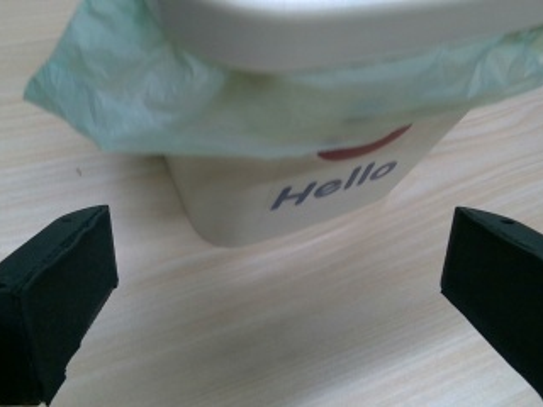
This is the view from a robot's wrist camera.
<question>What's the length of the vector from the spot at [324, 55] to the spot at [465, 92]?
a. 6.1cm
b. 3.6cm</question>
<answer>a</answer>
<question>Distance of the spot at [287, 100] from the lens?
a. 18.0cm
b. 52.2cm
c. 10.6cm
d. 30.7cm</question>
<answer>c</answer>
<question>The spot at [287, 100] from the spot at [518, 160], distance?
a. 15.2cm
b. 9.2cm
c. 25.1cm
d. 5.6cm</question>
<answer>c</answer>
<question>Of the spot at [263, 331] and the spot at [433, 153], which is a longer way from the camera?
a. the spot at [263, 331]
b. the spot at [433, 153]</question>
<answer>b</answer>
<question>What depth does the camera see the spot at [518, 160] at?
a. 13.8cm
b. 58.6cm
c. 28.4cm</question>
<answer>c</answer>
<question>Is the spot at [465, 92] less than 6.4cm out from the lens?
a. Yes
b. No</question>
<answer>b</answer>
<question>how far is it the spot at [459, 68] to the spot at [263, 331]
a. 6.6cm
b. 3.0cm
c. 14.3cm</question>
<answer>c</answer>
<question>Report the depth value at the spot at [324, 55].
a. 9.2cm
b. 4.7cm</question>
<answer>a</answer>
